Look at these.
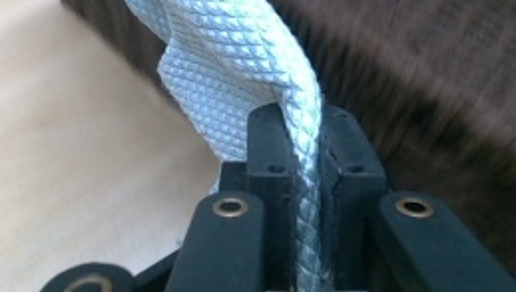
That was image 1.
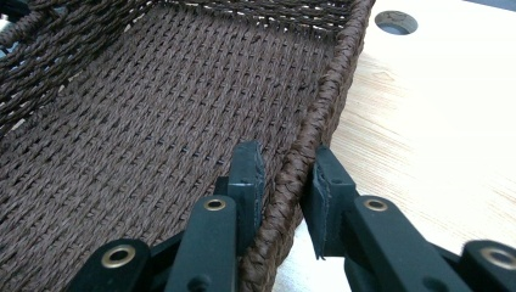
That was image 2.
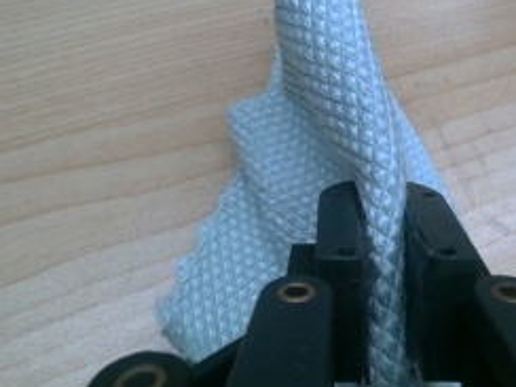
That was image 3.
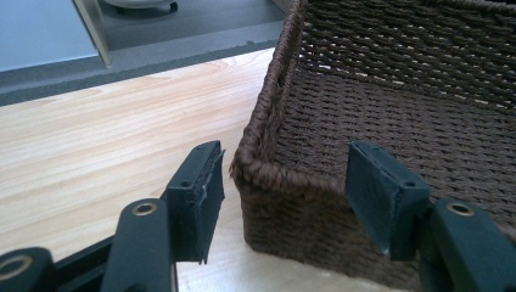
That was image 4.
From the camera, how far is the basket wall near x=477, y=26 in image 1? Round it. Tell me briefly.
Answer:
About 26 centimetres from the camera.
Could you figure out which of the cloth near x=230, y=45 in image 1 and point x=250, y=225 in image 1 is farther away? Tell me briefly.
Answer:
The cloth near x=230, y=45 in image 1 is the farther one.
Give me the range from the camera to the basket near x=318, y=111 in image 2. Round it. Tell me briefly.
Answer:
Depth: 10 centimetres.
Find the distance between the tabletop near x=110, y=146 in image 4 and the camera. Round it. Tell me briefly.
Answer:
It's about 28 centimetres away.
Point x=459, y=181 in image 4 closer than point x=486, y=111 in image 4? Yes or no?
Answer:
Yes
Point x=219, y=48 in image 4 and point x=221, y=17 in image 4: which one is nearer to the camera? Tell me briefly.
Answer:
That would be point x=219, y=48 in image 4.
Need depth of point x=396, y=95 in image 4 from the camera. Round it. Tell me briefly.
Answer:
It's roughly 33 centimetres from the lens.
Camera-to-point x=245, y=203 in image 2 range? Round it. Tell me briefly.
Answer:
Close to 7 centimetres.
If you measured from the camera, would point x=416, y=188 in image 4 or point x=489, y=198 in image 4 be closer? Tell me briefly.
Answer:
Point x=416, y=188 in image 4, by the look of it.
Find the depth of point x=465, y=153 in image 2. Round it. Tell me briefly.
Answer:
I'd say 22 centimetres.
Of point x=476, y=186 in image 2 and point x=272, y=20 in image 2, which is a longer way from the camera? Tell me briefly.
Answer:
I think point x=272, y=20 in image 2.
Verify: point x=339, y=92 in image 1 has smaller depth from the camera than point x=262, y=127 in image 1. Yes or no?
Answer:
No
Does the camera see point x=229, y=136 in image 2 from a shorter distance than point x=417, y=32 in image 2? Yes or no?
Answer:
Yes
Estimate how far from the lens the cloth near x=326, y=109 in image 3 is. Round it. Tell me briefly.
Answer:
It's about 10 centimetres away.
